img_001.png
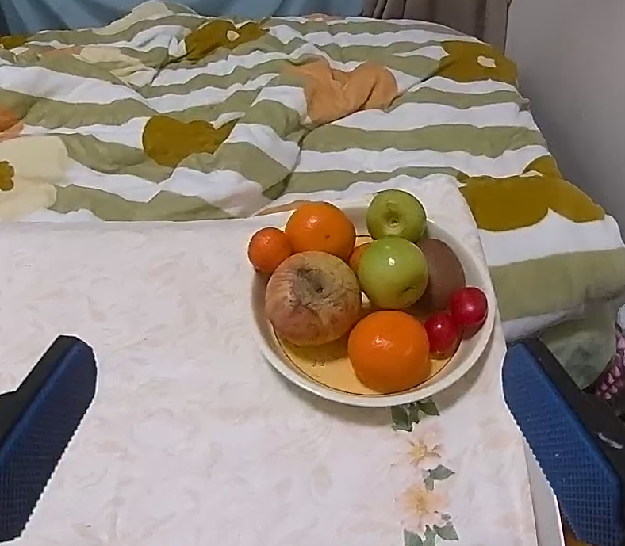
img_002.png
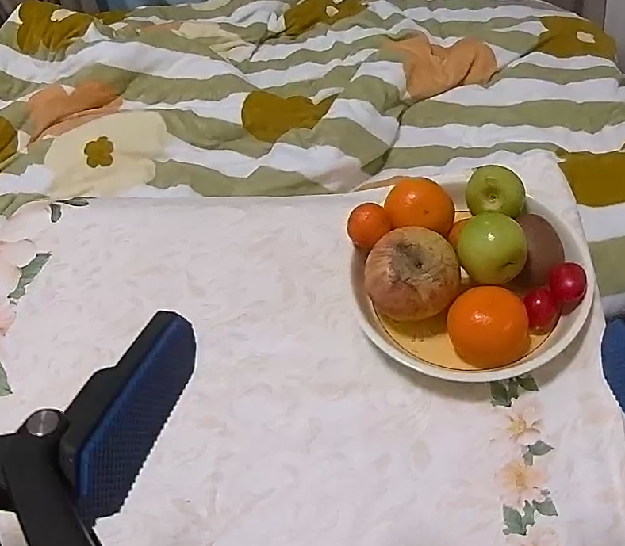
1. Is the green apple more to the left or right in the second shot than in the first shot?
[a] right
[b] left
[a] right
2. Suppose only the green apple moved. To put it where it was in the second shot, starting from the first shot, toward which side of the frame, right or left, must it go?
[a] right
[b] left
[a] right
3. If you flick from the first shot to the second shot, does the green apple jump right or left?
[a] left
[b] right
[b] right
